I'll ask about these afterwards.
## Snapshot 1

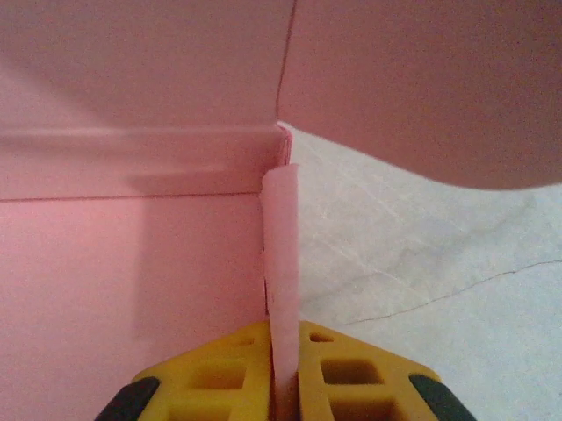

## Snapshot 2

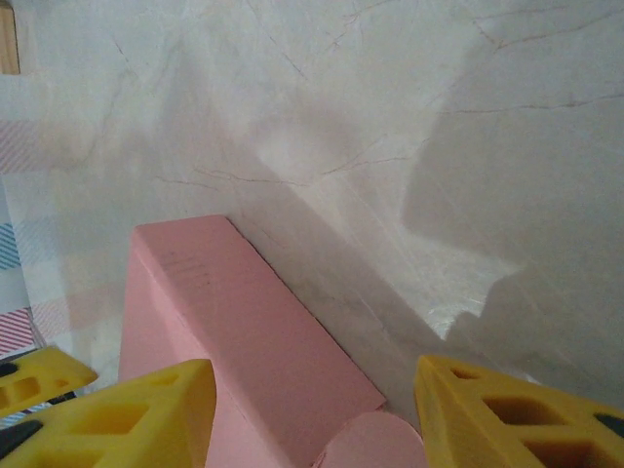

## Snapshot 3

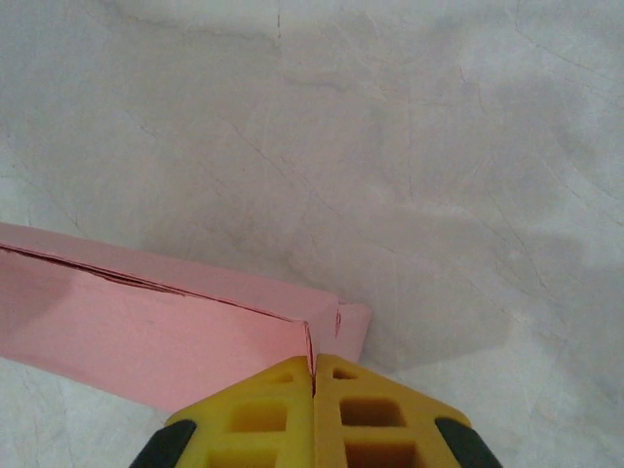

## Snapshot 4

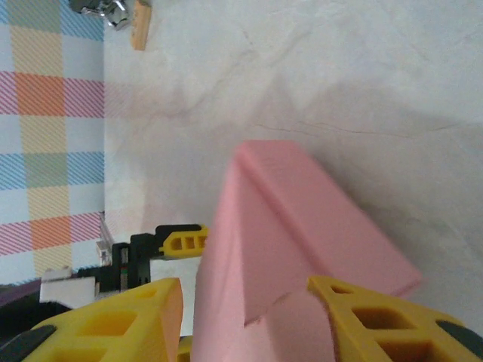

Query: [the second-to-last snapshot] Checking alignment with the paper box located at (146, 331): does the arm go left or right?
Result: Left
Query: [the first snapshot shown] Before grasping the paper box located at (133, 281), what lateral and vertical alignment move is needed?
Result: Left: 4.7 centimetres, then up: 0.5 centimetres
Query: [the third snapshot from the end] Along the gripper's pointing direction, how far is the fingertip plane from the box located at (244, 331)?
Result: ~3.2 centimetres
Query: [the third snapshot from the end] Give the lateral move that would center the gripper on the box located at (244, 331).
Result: Left: 2.3 centimetres
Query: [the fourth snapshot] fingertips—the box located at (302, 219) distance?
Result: ~4.7 centimetres
